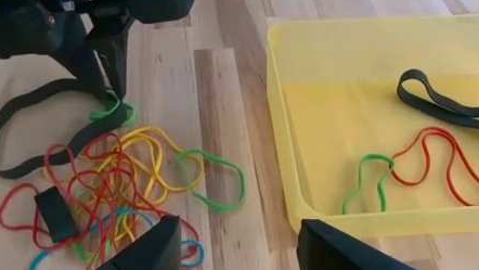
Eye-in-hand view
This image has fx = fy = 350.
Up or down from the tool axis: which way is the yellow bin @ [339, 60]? Move up.
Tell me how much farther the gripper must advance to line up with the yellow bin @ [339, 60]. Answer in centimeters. The yellow bin @ [339, 60] is 25.8 cm ahead.
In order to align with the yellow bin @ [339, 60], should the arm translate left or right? I'm going with right.
